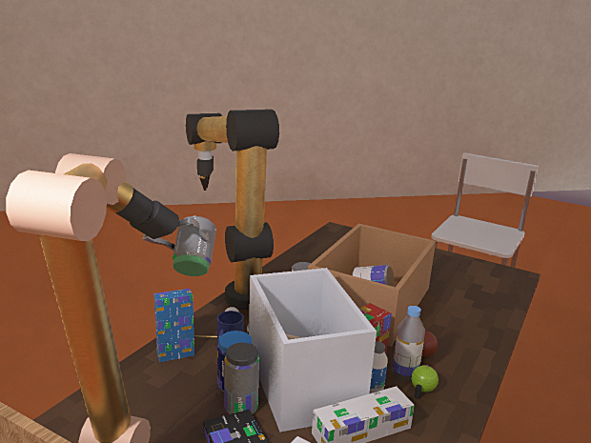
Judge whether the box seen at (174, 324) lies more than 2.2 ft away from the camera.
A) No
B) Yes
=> B)
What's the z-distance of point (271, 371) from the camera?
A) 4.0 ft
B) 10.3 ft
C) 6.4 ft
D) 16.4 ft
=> A)
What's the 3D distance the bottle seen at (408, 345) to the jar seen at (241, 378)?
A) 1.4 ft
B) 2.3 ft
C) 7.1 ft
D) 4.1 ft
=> A)
